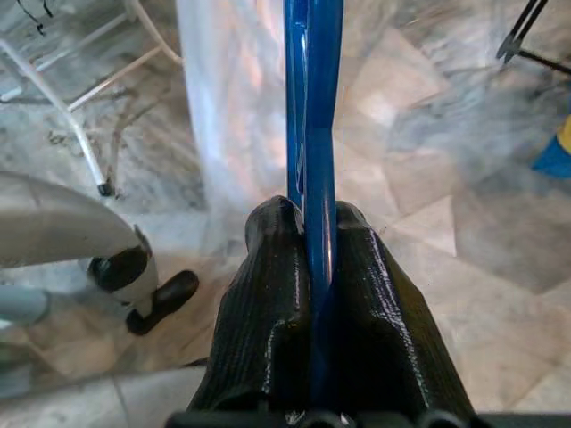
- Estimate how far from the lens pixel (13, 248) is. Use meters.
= 0.370
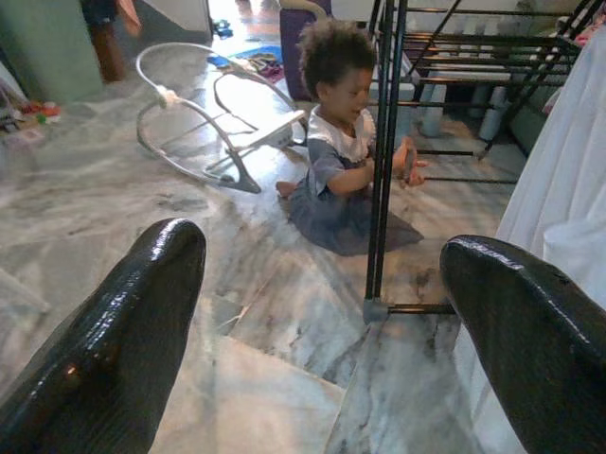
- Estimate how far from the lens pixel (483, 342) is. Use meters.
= 0.083
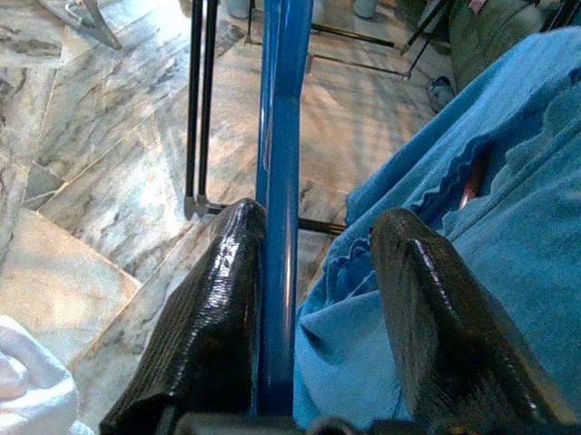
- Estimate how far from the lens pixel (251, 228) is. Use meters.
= 0.086
